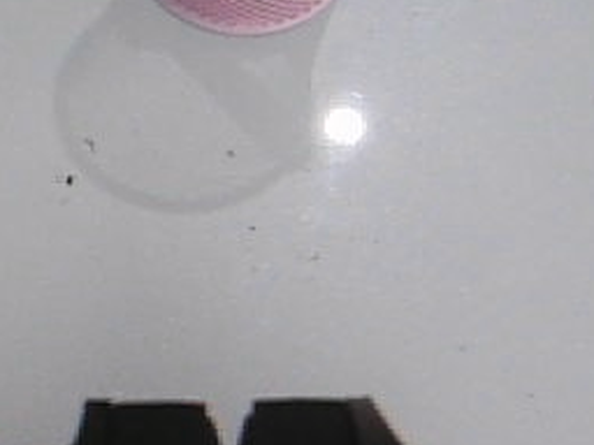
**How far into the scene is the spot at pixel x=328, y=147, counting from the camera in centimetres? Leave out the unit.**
40.9

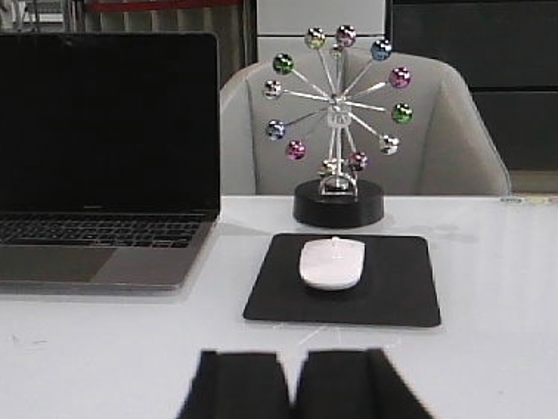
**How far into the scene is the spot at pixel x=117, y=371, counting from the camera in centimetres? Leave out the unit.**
52.7

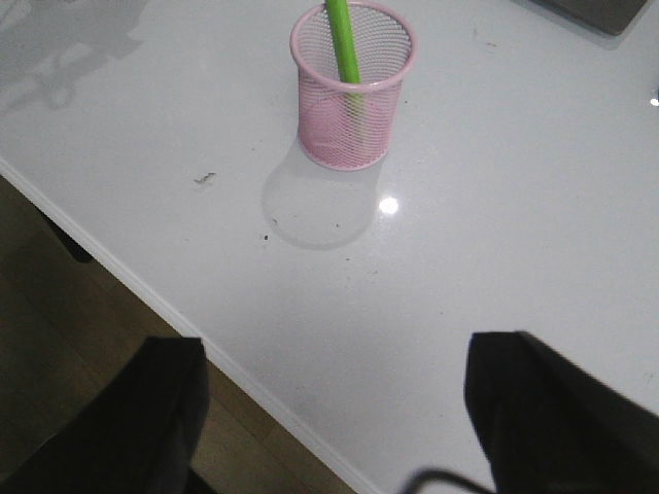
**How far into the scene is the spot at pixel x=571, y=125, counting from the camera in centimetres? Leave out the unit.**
45.5

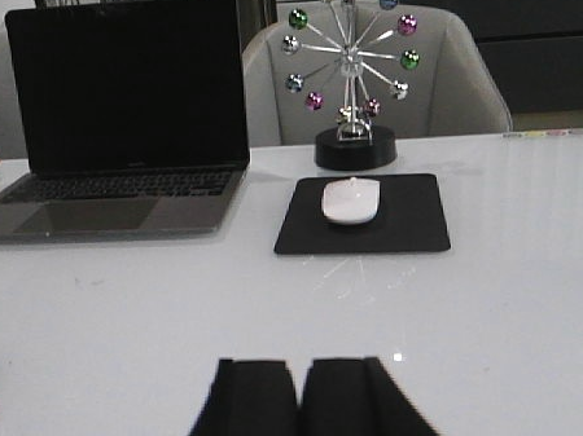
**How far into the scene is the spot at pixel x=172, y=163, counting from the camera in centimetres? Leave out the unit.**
83.3

